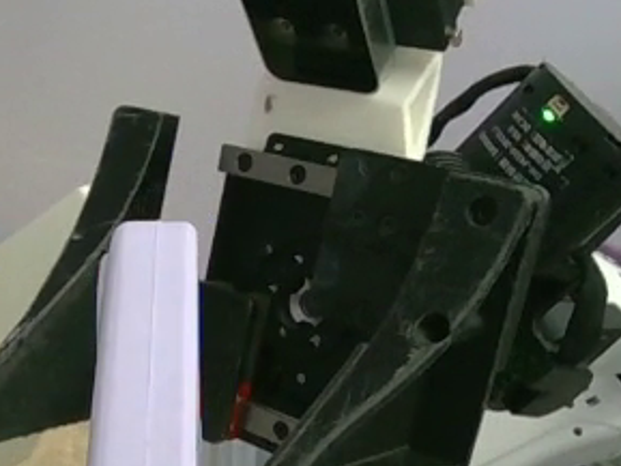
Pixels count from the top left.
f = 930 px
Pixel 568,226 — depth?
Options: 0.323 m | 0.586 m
0.323 m
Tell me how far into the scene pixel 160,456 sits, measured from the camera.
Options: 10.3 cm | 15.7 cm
10.3 cm
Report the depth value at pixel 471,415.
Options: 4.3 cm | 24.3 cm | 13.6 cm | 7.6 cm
24.3 cm
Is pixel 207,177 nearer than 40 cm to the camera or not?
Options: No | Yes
No
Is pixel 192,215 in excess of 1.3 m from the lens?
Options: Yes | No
No
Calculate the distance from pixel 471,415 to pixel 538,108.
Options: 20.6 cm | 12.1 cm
12.1 cm
